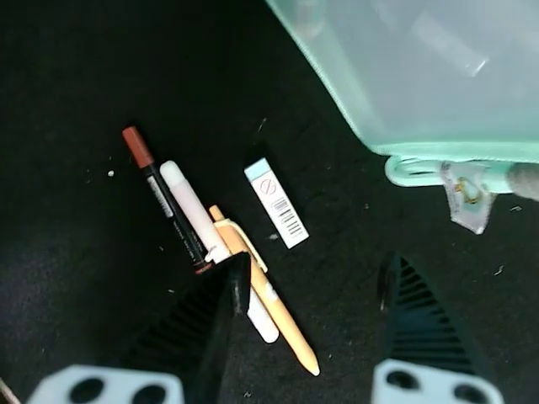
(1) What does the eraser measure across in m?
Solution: Approx. 0.018m
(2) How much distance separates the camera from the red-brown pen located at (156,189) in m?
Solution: Approx. 0.250m
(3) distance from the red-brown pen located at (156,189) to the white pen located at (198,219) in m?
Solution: Approx. 0.033m
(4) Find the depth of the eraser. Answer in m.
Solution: Approx. 0.262m
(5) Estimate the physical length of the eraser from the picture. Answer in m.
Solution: Approx. 0.065m
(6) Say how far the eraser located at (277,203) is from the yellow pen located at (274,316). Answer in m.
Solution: Approx. 0.081m
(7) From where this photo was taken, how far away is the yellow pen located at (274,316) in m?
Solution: Approx. 0.270m
